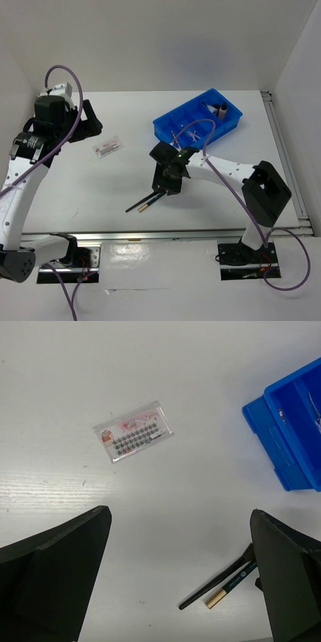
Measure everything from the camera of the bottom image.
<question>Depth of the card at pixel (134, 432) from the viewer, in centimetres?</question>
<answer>43.7 cm</answer>
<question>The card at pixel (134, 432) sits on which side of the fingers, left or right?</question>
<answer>left</answer>
